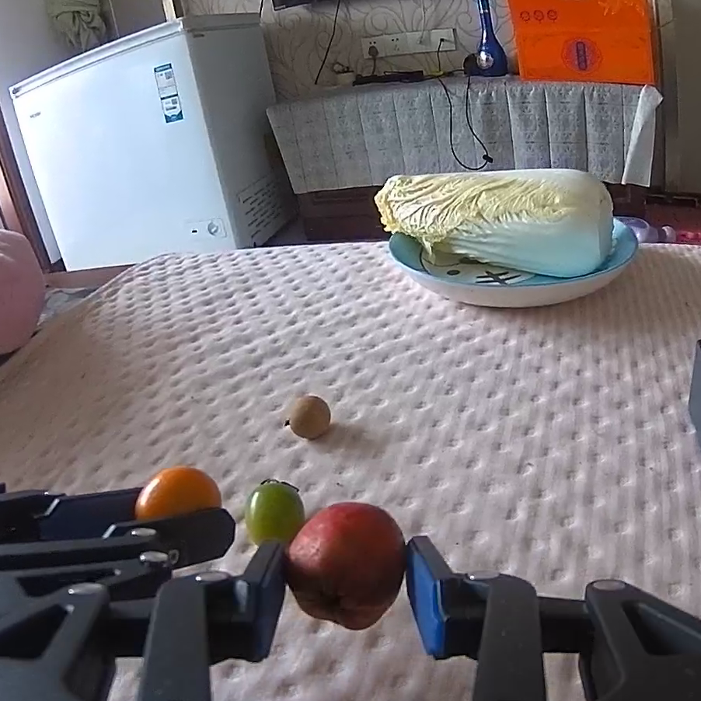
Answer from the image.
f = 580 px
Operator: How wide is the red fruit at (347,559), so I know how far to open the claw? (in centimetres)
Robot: My estimate is 2.9 centimetres.
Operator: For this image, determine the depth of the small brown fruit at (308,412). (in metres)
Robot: It's 0.313 metres away.
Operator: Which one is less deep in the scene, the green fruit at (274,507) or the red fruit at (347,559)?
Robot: The red fruit, by the look of it.
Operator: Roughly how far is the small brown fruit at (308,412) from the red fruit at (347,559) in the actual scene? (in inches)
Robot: The distance is about 7.3 inches.
